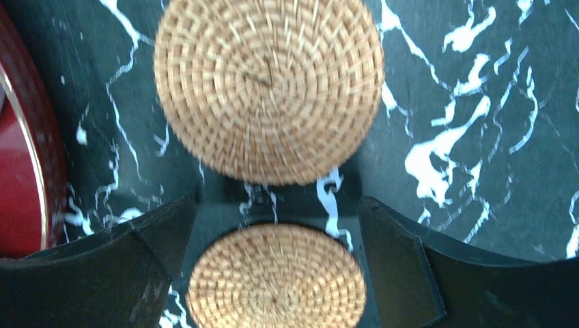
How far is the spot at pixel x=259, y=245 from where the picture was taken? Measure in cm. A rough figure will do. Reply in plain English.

The spot at pixel x=259, y=245 sits 16 centimeters from the camera.

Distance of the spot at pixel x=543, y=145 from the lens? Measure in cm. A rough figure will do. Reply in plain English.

The spot at pixel x=543, y=145 lies at roughly 15 centimeters from the camera.

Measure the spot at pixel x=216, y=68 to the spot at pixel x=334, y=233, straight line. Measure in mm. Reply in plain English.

The straight-line distance between the spot at pixel x=216, y=68 and the spot at pixel x=334, y=233 is 105 millimeters.

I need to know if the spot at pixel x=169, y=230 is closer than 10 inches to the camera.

Yes.

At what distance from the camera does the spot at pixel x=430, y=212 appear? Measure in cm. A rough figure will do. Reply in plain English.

In camera coordinates, the spot at pixel x=430, y=212 has a depth of 16 centimeters.

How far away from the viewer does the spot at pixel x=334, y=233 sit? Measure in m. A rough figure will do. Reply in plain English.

The spot at pixel x=334, y=233 has a depth from the camera of 0.17 meters.

